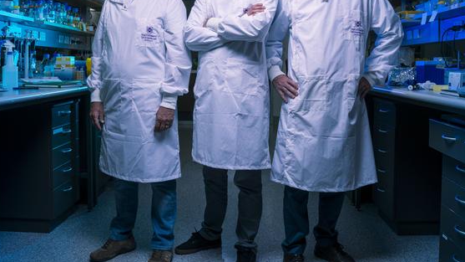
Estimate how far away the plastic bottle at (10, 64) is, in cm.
232.6
